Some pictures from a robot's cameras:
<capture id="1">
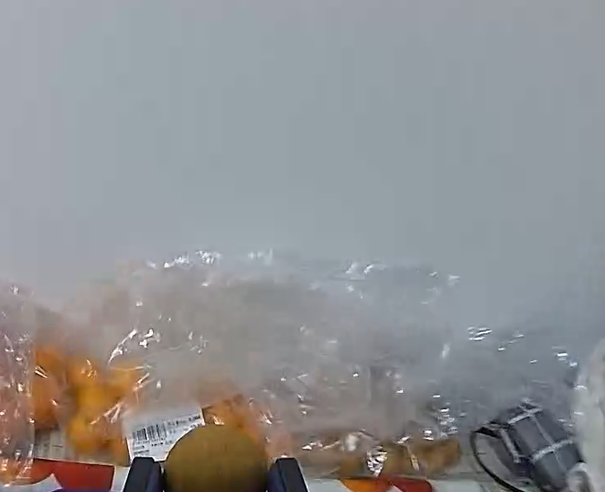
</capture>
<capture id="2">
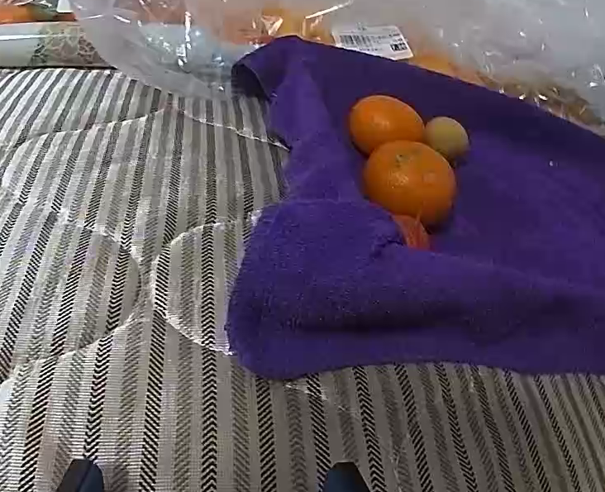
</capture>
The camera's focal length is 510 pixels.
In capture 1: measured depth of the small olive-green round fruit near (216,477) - 11.0 cm.
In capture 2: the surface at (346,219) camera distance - 14.7 cm.
